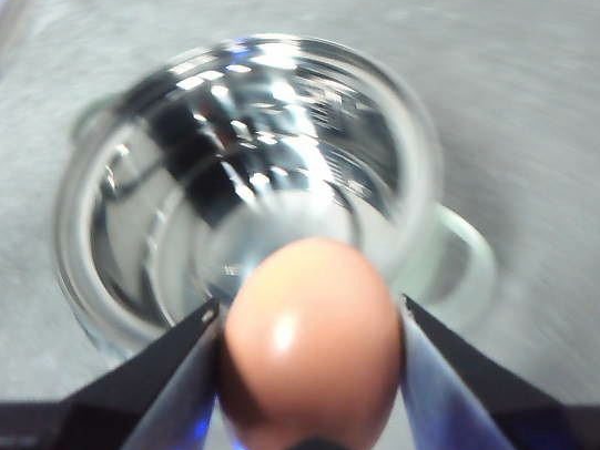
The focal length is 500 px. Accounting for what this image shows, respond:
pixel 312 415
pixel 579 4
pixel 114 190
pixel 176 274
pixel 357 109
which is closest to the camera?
pixel 312 415

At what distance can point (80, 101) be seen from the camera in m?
0.584

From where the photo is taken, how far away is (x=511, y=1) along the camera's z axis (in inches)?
20.68

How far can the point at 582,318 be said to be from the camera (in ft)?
1.154

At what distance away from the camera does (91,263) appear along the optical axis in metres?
0.312

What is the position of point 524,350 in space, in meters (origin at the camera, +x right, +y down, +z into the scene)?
(0.156, 0.088, 0.350)

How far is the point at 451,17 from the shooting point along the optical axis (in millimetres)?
532

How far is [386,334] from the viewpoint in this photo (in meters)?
0.109

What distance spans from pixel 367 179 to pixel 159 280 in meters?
0.176

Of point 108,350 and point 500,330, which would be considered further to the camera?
point 500,330

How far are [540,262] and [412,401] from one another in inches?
12.19

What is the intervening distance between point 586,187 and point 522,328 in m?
0.134

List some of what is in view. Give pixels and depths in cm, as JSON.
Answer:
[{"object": "egg", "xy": [312, 348], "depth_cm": 9.9}]

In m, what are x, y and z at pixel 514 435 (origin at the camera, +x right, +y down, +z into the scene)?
(0.030, 0.030, 0.071)

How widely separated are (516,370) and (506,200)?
140mm

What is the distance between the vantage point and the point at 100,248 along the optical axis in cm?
33.0

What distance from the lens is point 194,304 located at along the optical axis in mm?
382
